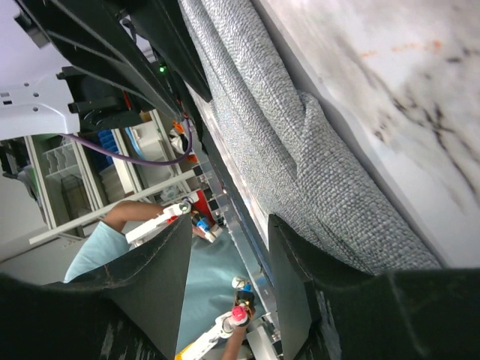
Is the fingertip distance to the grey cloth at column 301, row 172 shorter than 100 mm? yes
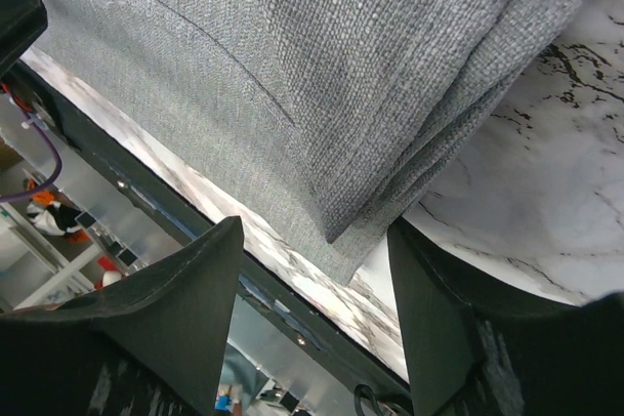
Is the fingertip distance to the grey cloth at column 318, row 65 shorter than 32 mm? no
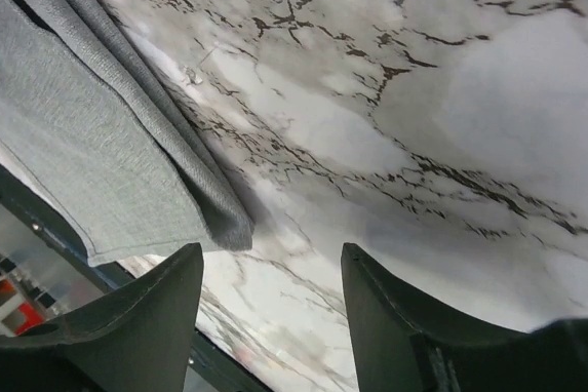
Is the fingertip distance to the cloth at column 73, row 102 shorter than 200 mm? yes
